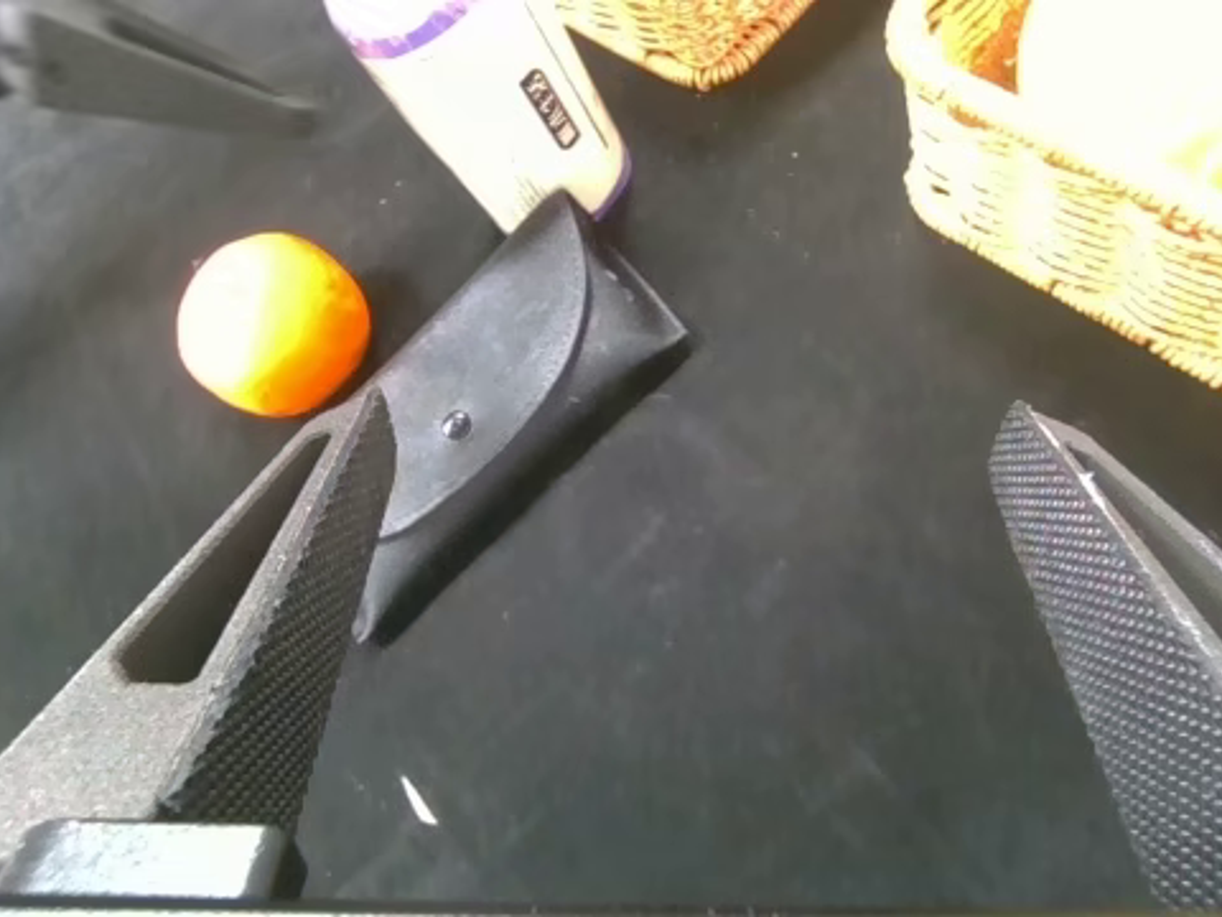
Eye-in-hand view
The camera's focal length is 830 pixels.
What would you say the width of the orange at (271, 309) is? Answer: 7.4 cm
what depth is the orange at (271, 309) at Answer: 32.1 cm
